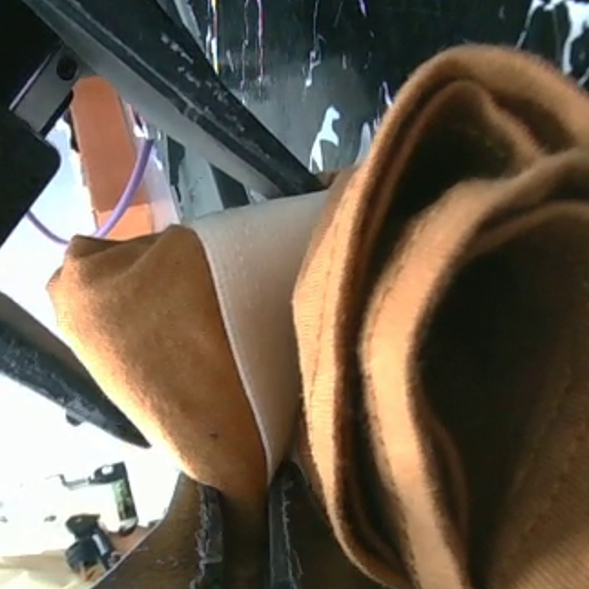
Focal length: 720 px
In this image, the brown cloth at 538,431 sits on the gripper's right.
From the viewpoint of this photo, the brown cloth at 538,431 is 74 millimeters away.
